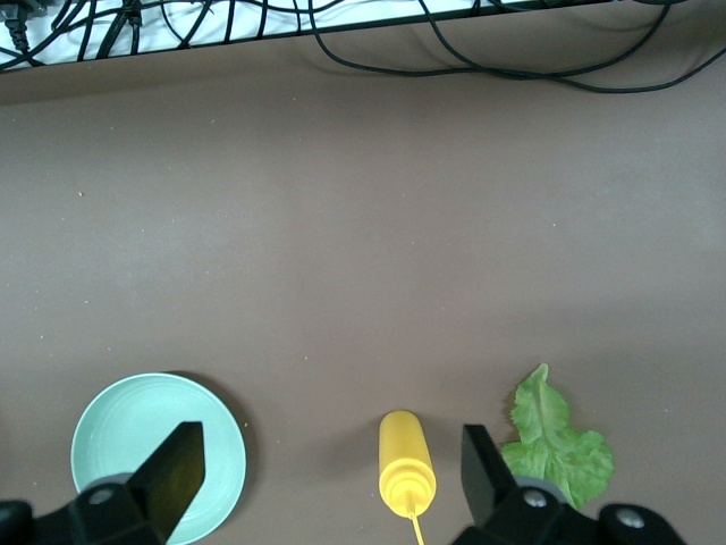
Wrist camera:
Distance check: which is farther from the gripper's fingertips, the green lettuce leaf at pixel (x=560, y=454) or the yellow squeeze bottle at pixel (x=406, y=483)?
A. the yellow squeeze bottle
B. the green lettuce leaf
B
Which sideways direction should the gripper take to stay clear of the mint-green plate at pixel (x=140, y=409)?
A. left
B. right
B
do the fingertips undershoot the mint-green plate at pixel (x=140, y=409) when the gripper goes 200 mm forward?
A. Yes
B. No
A
